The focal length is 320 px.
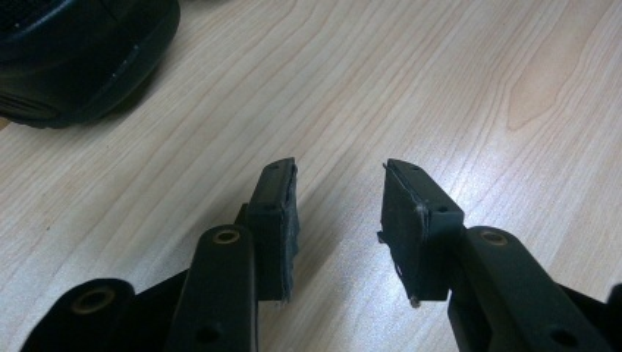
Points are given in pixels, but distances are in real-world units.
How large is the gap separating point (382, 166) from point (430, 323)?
70mm

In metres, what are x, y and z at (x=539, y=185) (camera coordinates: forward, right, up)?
(0.153, 0.110, -0.004)

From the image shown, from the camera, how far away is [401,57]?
0.545ft

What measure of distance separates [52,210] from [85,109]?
4.8 centimetres

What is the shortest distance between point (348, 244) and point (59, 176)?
4.95 inches

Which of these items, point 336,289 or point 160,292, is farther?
point 336,289

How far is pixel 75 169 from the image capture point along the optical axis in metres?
0.135

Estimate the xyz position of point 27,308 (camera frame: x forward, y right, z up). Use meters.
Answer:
(0.119, -0.107, -0.050)

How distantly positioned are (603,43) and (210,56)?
0.720ft

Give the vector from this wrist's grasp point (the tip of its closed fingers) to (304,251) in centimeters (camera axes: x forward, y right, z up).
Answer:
(2.1, -1.2, -2.4)

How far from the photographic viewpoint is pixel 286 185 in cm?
8.4

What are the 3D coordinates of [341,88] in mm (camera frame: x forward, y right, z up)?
(158, 15, 43)

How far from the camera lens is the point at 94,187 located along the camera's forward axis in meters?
0.133

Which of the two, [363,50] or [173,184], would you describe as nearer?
[173,184]

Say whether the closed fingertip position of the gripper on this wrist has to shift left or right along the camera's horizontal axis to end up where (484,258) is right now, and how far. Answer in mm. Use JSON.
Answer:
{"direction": "right", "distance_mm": 25}

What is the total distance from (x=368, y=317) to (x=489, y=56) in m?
0.149

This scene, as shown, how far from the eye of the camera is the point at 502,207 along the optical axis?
0.148 meters

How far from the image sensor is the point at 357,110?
0.155 metres

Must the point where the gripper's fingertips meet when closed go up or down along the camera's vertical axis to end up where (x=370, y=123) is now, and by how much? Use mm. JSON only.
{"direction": "up", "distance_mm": 33}

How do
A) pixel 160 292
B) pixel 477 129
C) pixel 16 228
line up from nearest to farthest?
pixel 160 292 < pixel 16 228 < pixel 477 129

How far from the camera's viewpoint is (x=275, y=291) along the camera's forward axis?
0.252 feet

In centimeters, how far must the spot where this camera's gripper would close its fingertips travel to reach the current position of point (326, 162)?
3.6

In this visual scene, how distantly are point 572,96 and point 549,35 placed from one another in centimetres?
3.9

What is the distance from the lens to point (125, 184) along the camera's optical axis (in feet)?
0.443

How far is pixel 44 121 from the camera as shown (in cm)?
11.6

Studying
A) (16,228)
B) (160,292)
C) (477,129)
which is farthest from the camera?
(477,129)
